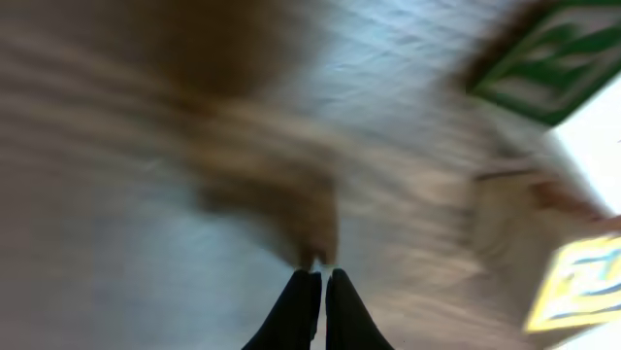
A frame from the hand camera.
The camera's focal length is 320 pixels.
Out of the surface at x=343, y=331 and the surface at x=393, y=197, which is closer in? the surface at x=343, y=331
Estimate, in the real 3D scene, the distance from the surface at x=393, y=197 to the surface at x=533, y=309. Use millimeters. approximately 44 mm
Is the surface at x=188, y=253 in excess of 170 mm from the lens? no
